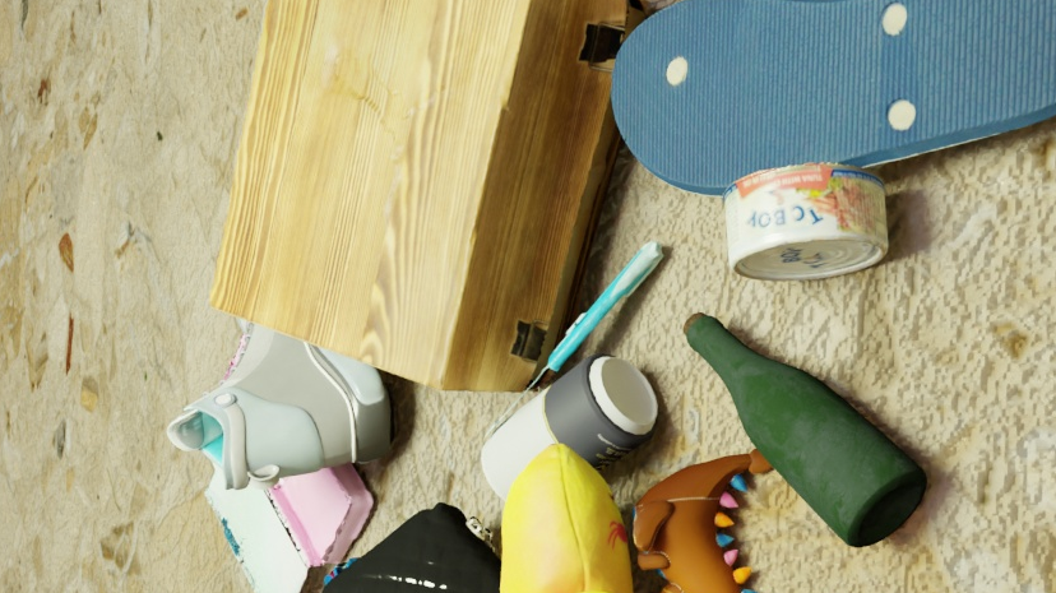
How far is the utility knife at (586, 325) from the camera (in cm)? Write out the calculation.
Edge pixels: (661, 244), (526, 391)
Actual size parallel to the image plane ≈ 13.0 cm
Apparent size = sqrt((661 - 526)^2 + (391 - 244)^2) = 200 px
Focal length ≈ 1170 px
Depth = focal length * actual size / apparent size = 1170 * 13.0 / 200 = 76.0 cm
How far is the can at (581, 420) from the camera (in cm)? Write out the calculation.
Edge pixels: (492, 491), (646, 376)
Actual size parallel to the image plane ≈ 12.6 cm
Apparent size = sqrt((646 - 492)^2 + (491 - 376)^2) = 192 px
Depth = focal length * actual size / apparent size = 1170 * 12.6 / 192 = 76.8 cm
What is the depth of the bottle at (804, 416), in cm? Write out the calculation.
Edge pixels: (692, 315), (902, 525)
Actual size parallel to the image plane ≈ 16.6 cm
Apparent size = sqrt((902 - 692)^2 + (525 - 315)^2) = 297 px
Depth = focal length * actual size / apparent size = 1170 * 16.6 / 297 = 65.4 cm
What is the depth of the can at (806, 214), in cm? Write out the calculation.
Edge pixels: (725, 222), (887, 222)
Actual size parallel to the image plane ≈ 8.7 cm
Apparent size = 887 - 725 = 162 px
Depth = focal length * actual size / apparent size = 1170 * 8.7 / 162 = 62.8 cm
